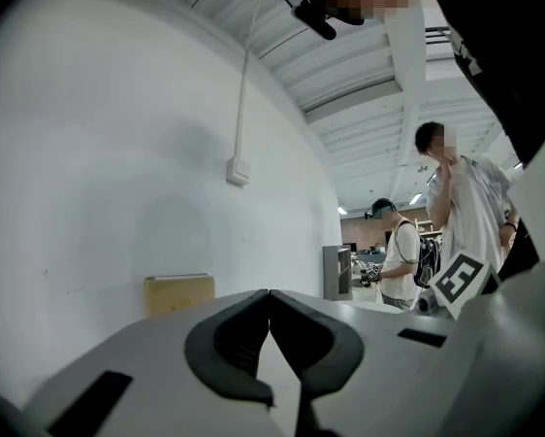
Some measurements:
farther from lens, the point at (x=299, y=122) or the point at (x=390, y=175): the point at (x=390, y=175)
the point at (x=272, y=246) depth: 682 mm
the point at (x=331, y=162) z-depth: 2241 mm
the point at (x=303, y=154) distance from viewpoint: 1178 mm
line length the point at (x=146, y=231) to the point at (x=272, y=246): 511 mm
